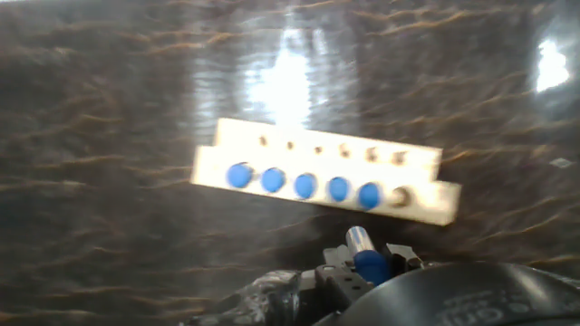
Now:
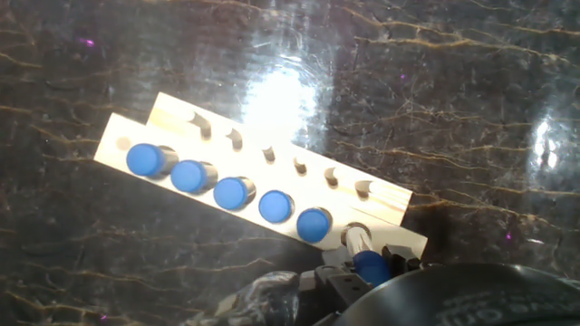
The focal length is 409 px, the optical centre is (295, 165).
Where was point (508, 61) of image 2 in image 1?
[500, 21]
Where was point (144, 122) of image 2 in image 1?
[212, 144]
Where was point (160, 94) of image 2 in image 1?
[221, 119]
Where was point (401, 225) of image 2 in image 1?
[438, 179]
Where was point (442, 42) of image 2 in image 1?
[441, 19]
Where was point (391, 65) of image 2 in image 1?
[402, 49]
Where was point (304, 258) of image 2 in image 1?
[363, 222]
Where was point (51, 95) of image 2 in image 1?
[135, 139]
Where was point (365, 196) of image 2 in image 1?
[403, 163]
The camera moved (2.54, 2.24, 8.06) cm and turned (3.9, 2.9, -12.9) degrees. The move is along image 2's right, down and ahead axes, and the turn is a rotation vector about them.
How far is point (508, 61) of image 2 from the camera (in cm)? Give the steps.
In image 1: (500, 21)
Lens distortion: small
Without the rotation = (500, 21) rotated by (-3.9, -2.9, 12.9) degrees = (494, 99)
Shift in y = 99 − 61 = 38 px
Pixels from centre = 99 − 165 = -66 px
Depth = (focal length × move down − pixels from centre × move ahead) ÷ shift = (409 × 2.24 − (-66) × 8.06) ÷ 38 = (916.16 − (-531.96)) ÷ 38 = 1448.12 ÷ 38 = 38.1 cm
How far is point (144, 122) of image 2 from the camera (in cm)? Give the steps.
In image 1: (212, 144)
Lens distortion: small
Without the rotation = (212, 144) rotated by (-3.9, -2.9, 12.9) degrees = (194, 151)
Shift in x = 194 − 144 = 50 px
Pixels from centre = 194 − 295 = -101 px
Depth = (focal length × move right − pixels from centre × move ahead) ÷ shift = (409 × 2.54 − (-101) × 8.06) ÷ 50 = (1038.86 − (-814.06)) ÷ 50 = 1852.92 ÷ 50 = 37.1 cm
